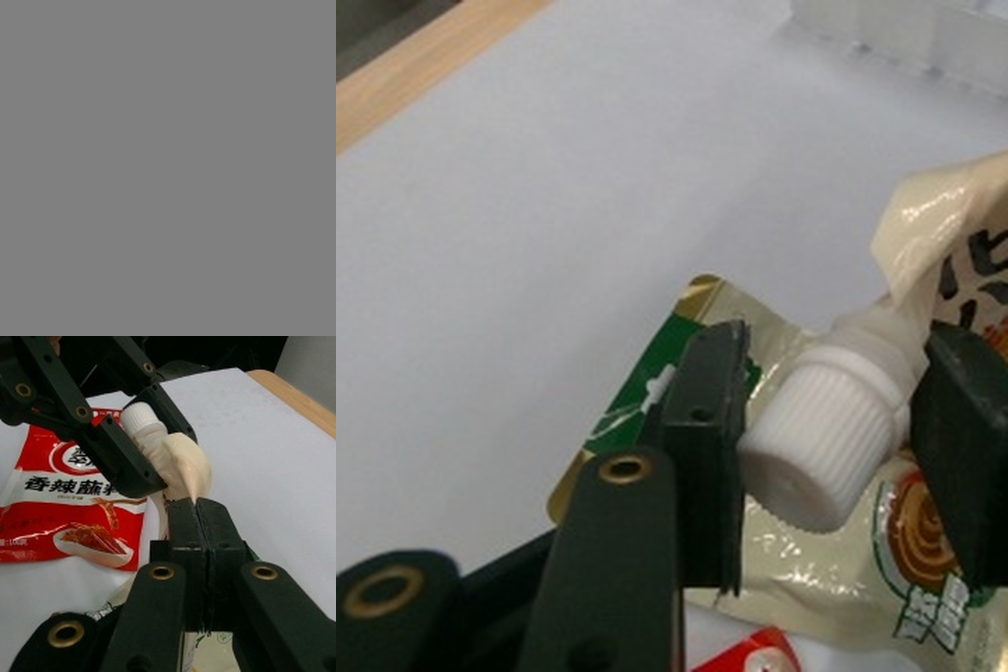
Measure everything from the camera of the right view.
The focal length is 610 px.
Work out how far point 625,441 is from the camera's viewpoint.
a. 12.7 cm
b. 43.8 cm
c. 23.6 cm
c
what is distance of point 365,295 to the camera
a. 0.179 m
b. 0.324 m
b
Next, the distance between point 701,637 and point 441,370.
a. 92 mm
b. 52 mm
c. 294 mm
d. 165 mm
d
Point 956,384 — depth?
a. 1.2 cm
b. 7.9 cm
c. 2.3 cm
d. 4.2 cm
b
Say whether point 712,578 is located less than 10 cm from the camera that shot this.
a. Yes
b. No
a
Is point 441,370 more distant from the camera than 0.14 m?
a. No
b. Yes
b
